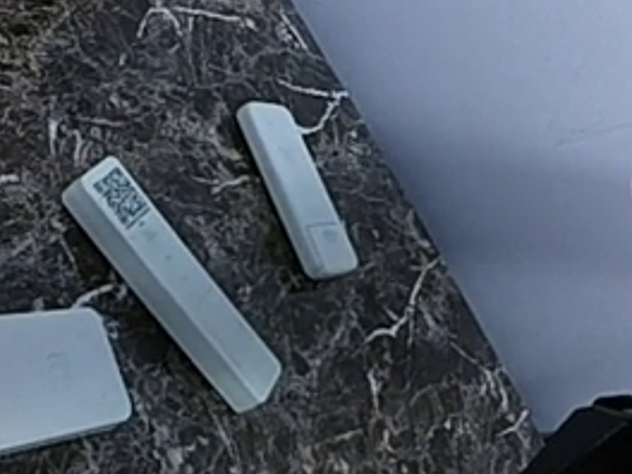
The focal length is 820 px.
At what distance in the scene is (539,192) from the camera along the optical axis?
768 millimetres

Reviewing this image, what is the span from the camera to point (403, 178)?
2.702ft

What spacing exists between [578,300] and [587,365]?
0.068 m

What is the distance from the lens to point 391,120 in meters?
0.818

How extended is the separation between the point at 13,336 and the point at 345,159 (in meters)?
0.412

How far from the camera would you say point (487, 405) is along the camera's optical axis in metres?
0.682

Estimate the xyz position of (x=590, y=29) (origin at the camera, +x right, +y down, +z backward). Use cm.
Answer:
(25.0, -19.5, -71.6)

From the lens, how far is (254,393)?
0.419 meters

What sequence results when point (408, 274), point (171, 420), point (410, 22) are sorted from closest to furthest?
point (171, 420) → point (408, 274) → point (410, 22)

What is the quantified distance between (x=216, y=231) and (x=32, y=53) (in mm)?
152

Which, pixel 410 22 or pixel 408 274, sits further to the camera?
pixel 410 22

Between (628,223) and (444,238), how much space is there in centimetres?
18.5

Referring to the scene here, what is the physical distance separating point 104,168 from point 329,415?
20.6 centimetres

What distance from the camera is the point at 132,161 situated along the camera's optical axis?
46.1 centimetres

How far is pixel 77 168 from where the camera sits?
1.387 ft

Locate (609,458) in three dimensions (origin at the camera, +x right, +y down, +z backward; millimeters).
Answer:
(78, 58, -204)

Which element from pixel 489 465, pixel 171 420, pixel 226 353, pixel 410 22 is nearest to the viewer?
pixel 171 420

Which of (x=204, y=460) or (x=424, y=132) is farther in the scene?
(x=424, y=132)

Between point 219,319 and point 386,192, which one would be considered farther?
point 386,192

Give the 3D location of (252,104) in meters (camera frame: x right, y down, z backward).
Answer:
(-0.044, -0.093, -0.569)

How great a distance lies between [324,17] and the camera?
82.6 centimetres

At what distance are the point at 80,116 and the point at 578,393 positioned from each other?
57.3 cm

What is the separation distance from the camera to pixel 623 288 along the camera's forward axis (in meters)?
0.750
